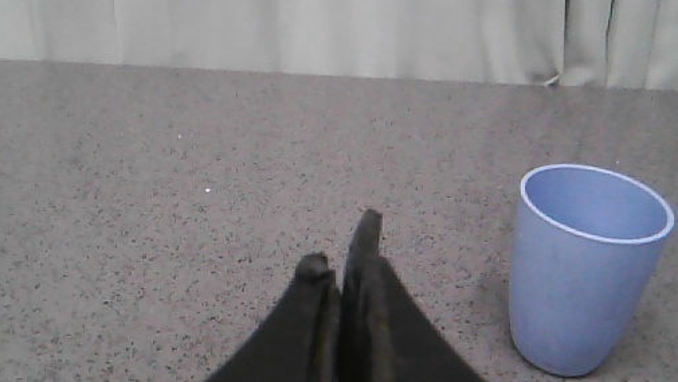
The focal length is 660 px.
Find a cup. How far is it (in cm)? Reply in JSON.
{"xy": [567, 296], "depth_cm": 34.5}
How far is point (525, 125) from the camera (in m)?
0.700
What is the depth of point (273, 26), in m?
0.777
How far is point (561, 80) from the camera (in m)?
0.816
